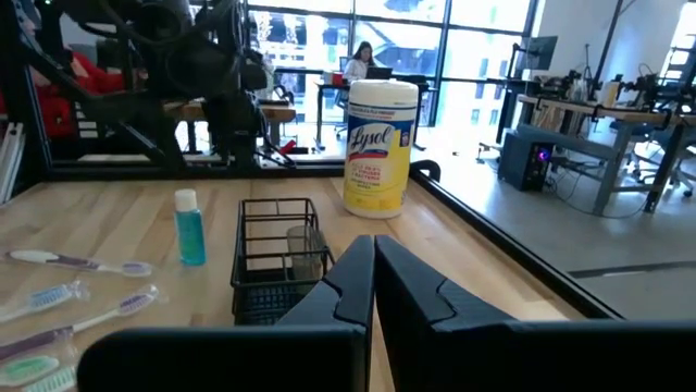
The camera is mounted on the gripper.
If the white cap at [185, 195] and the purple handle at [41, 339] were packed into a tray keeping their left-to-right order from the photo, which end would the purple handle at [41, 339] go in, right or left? left
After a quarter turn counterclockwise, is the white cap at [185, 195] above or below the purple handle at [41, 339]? above
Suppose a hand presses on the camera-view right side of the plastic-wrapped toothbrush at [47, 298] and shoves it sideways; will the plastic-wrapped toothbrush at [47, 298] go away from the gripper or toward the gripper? away from the gripper
